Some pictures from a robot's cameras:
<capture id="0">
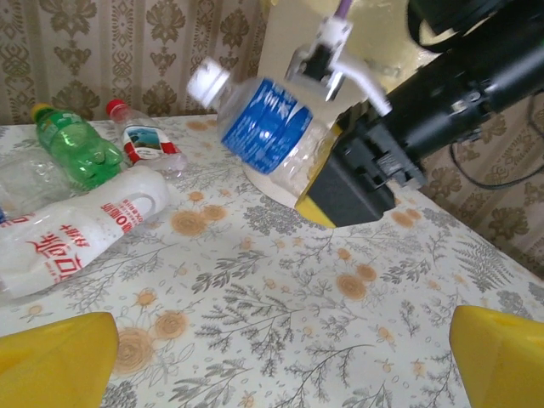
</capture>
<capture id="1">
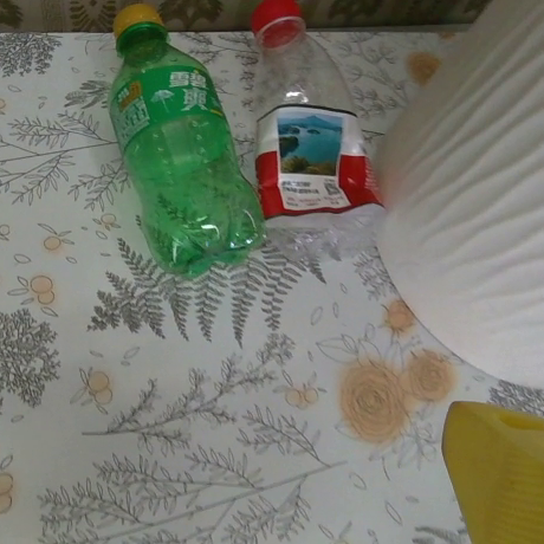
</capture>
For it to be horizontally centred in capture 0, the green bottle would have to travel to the right.
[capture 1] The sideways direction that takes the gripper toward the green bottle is left.
